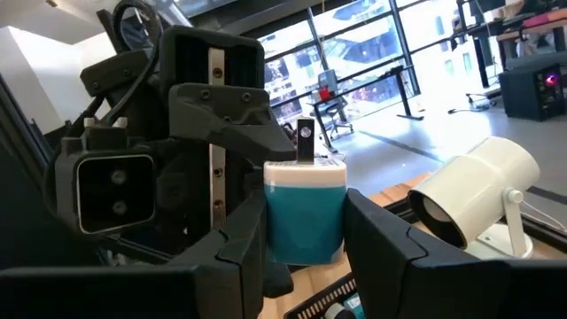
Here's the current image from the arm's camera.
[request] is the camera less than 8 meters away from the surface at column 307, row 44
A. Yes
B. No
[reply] A
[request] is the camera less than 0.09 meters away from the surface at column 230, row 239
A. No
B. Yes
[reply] B
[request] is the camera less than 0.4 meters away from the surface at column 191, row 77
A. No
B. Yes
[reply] B
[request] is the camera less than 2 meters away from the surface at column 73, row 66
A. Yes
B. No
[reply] B
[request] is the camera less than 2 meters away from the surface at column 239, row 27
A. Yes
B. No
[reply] B
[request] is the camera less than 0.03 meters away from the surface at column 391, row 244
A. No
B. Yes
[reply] A
